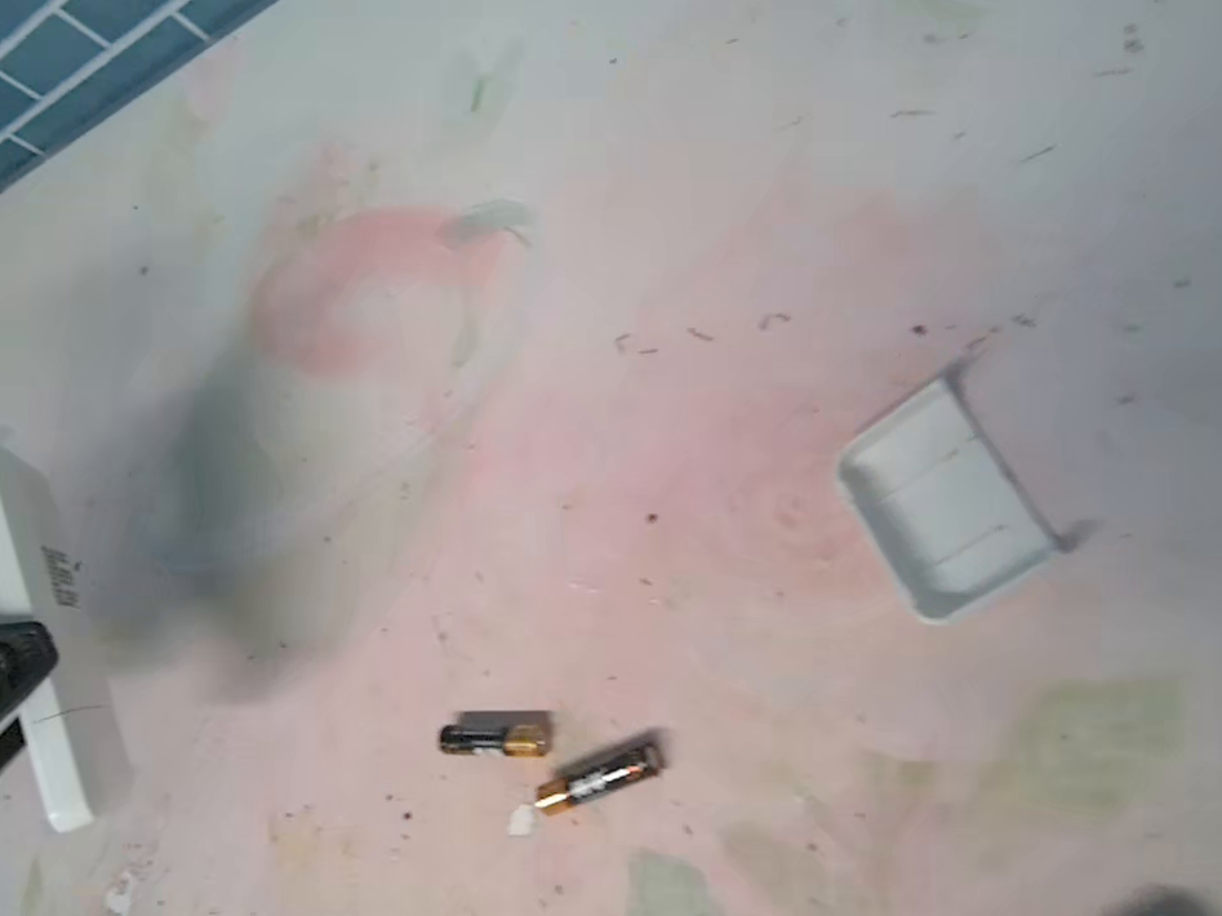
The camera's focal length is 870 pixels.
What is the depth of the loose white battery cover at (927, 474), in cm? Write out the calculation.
Physical size: about 5.5 cm
Endpoints: (887, 412), (1001, 587)
Apparent size = sqrt((1001 - 887)^2 + (587 - 412)^2) = 209 px
Distance = focal length * physical size / apparent size = 870 * 5.5 / 209 = 22.9 cm
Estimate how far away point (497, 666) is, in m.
0.319
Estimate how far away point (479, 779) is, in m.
0.314
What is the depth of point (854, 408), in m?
0.259
